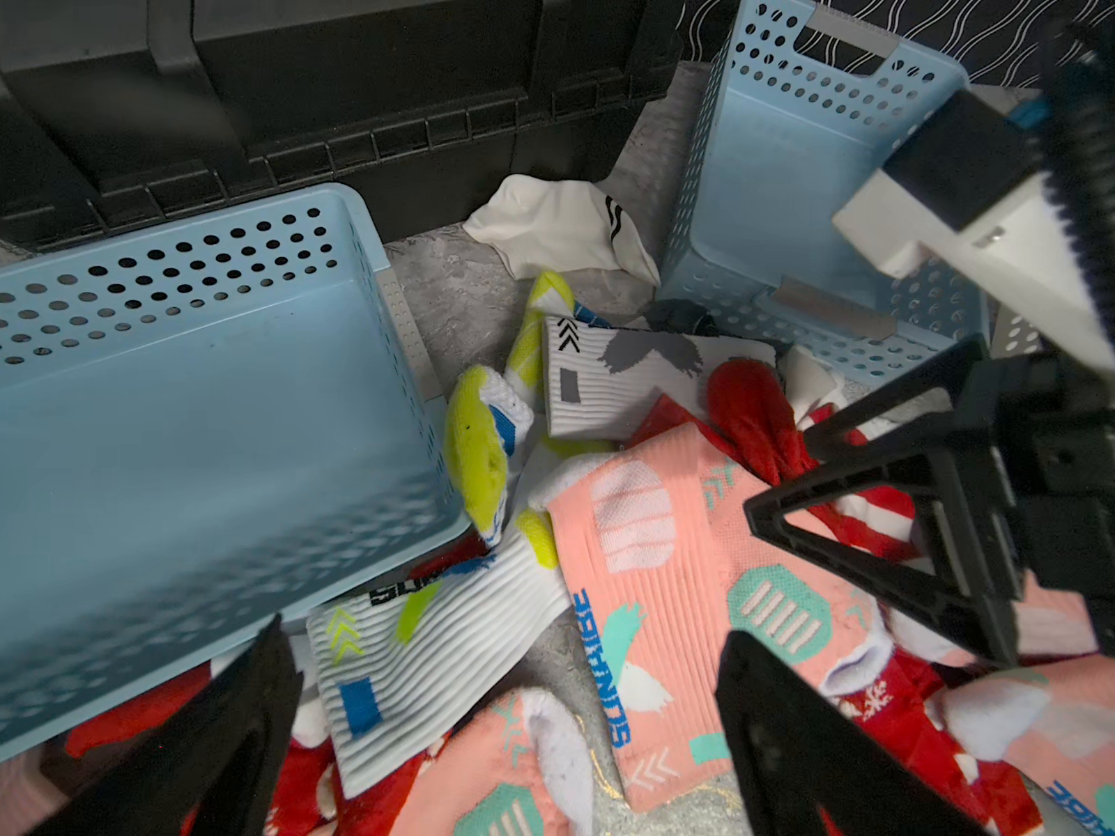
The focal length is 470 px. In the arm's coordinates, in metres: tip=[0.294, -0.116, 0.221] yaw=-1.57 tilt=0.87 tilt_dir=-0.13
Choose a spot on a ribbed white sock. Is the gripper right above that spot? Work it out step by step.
Ribbed white sock: pixel (430, 653)
Where the gripper would land: (463, 625)
Gap right in the image ≈ -0.016 m
Gap up in the image ≈ -0.011 m
Image right, in the arm's axes = (cos(yaw), sin(yaw)) = (cos(-1.57), sin(-1.57)) = (0.001, -1.000)
Image up, in the arm's axes = (-sin(yaw), cos(yaw)) = (1.000, 0.001)
Move = gap right × image right + gap up × image up = -0.016 × (0.001, -1.000) + (-0.011) × (1.000, 0.001) = (-0.011, 0.016) m
Target = tip + move = (0.294, -0.116) + (-0.011, 0.016) = (0.283, -0.100) m
Distance to move = √((-0.011)² + 0.016²) = 0.019 m
Lined up (within 0.02 m)? 0.019 < 0.02, so yes
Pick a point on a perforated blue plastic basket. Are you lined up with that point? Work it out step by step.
Perforated blue plastic basket: pixel (141, 433)
Where the gripper would land: (463, 625)
Gap right in the image ≈ -0.206 m
Gap up in the image ≈ 0.105 m
Image right, in the arm's axes = (cos(yaw), sin(yaw)) = (cos(-1.57), sin(-1.57)) = (0.001, -1.000)
Image up, in the arm's axes = (-sin(yaw), cos(yaw)) = (1.000, 0.001)
Move = gap right × image right + gap up × image up = -0.206 × (0.001, -1.000) + 0.105 × (1.000, 0.001) = (0.105, 0.206) m
Target = tip + move = (0.294, -0.116) + (0.105, 0.206) = (0.399, 0.090) m
Distance to move = √(0.105² + 0.206²) = 0.231 m
Lined up (within 0.02 m)? 0.231 ≥ 0.02, so no
